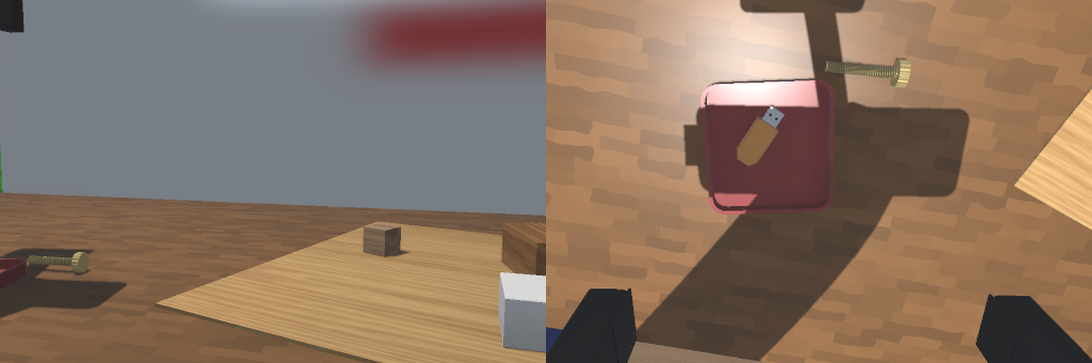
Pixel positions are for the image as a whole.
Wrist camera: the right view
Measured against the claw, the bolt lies right.
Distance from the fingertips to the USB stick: 20.1 centimeters.
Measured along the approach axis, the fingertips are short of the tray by 21.0 centimeters.
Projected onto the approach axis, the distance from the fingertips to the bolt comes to 20.0 centimeters.
